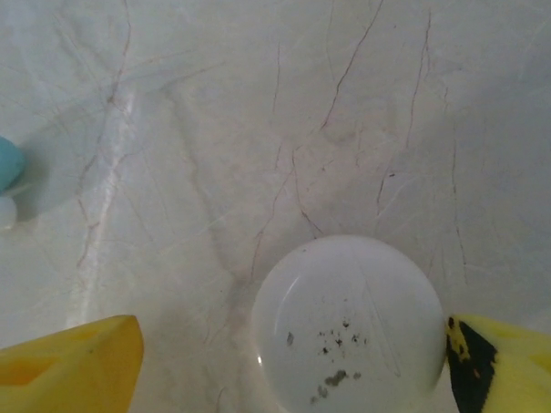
**Question:** How far across, left or right, is the white round charging case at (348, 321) from the jaws (mm)? Return JSON. Positive means left.
**Answer:** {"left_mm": -13}

**Question:** Say the depth of the white round charging case. (in mm) Return JSON.
**Answer:** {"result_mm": 83}

